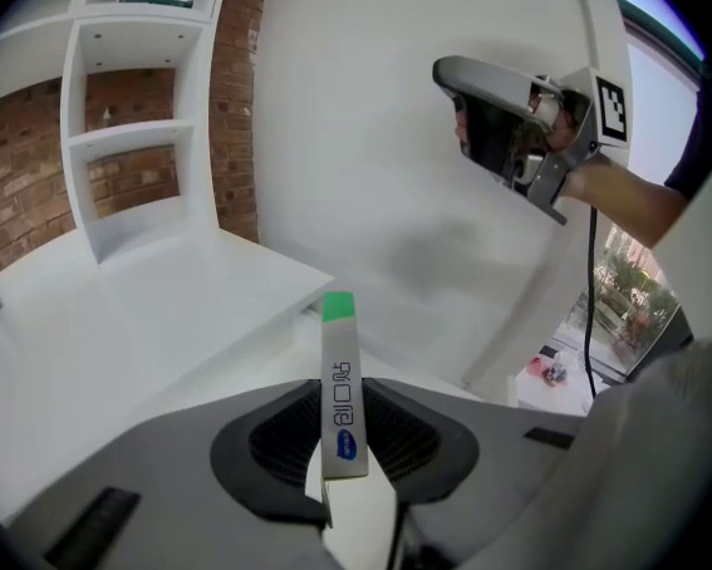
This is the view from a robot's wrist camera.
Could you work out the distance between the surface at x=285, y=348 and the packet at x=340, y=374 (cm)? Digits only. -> 21.2
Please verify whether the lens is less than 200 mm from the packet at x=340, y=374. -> yes
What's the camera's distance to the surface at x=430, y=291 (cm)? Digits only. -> 57.8
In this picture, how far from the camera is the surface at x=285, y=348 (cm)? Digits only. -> 28.4
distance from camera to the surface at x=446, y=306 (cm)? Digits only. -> 57.2
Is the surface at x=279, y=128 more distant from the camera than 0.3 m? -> yes
